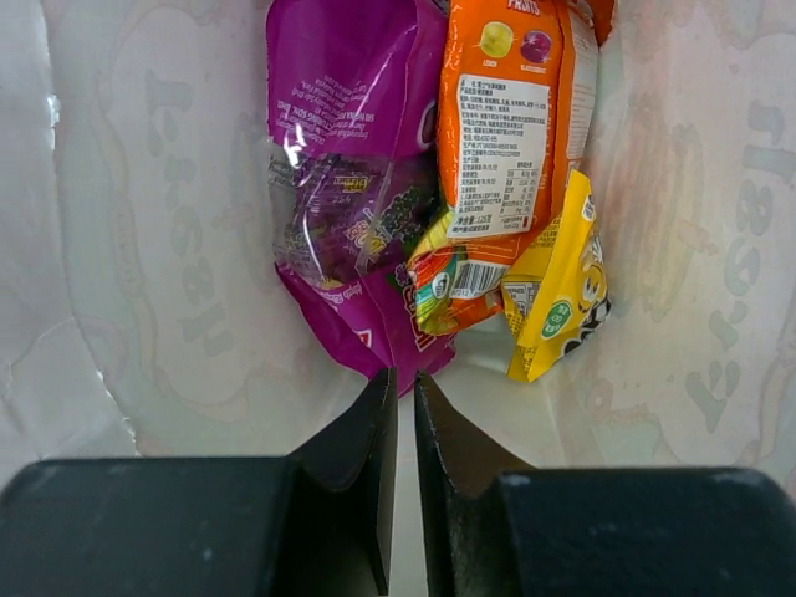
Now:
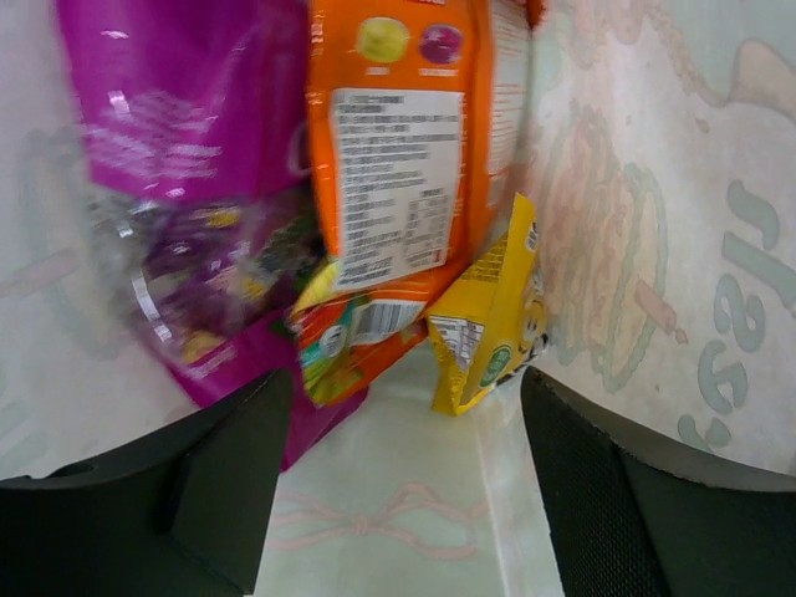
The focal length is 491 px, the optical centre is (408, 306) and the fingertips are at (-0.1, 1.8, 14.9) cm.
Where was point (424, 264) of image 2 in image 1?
[514, 227]
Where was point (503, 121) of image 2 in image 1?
[578, 115]
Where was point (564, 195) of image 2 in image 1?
[622, 175]
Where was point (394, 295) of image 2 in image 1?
[486, 257]
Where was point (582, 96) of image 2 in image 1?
[640, 87]
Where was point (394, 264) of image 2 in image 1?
[493, 221]
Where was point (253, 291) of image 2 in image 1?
[376, 244]
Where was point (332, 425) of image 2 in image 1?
[427, 373]
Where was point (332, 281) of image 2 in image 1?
[447, 228]
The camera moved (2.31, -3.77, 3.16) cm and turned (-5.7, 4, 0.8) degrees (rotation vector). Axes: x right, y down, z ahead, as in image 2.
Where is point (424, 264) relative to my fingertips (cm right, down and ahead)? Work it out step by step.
Match in image 1: (514, 227)
Lens distortion: small
Without the rotation = (514, 227) rotated by (5.7, -4, -0.8) degrees = (479, 176)
Shift in y = 176 - 264 = -88 px
Pixels from centre = 176 - 306 = -130 px
Depth = (focal length * move down - pixels from centre * move ahead) / shift = (491 * (-3.77) - (-130) * 3.16) / (-88) = (-1851.07 - (-410.8)) / (-88) = -1440.27 / (-88) = 16.4 cm
Right of the camera = (x - centre x) * depth / focal length = (424 - 408) * 16.4 / 491 = 0.5 cm
Down from the camera = (y - centre y) * depth / focal length = (264 - 306) * 16.4 / 491 = -1.4 cm
Offset = (right, down, depth) - fingertips = (0.5, -1.4, 16.4) - (-0.1, 1.8, 14.9) = (0.6, -3.2, 1.5) cm
Would closing now pinch that exact spot? no
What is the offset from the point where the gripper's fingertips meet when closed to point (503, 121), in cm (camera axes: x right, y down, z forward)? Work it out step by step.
Match in image 1: (578, 115)
Lens distortion: small
Without the rotation = (578, 115) rotated by (5.7, -4, -0.8) degrees = (544, 59)
Shift in y = 59 - 121 = -62 px
Pixels from centre = 59 - 306 = -247 px
Depth = (focal length * move down - pixels from centre * move ahead) / shift = (491 * (-3.77) - (-247) * 3.16) / (-62) = (-1851.07 - (-780.52)) / (-62) = -1070.55 / (-62) = 17.3 cm
Right of the camera = (x - centre x) * depth / focal length = (503 - 408) * 17.3 / 491 = 3.3 cm
Down from the camera = (y - centre y) * depth / focal length = (121 - 306) * 17.3 / 491 = -6.5 cm
Offset = (right, down, depth) - fingertips = (3.3, -6.5, 17.3) - (-0.1, 1.8, 14.9) = (3.4, -8.3, 2.4) cm
Would closing now pinch that exact spot? no
